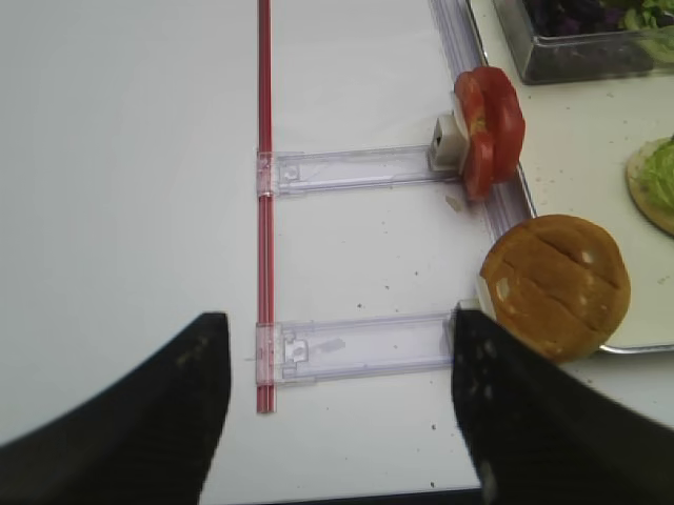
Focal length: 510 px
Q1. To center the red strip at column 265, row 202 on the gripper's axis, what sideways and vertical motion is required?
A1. Left: 51 mm / down: 49 mm

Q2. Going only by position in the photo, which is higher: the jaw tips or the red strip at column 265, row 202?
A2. The red strip at column 265, row 202

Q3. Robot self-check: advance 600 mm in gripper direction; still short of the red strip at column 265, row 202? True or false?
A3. False

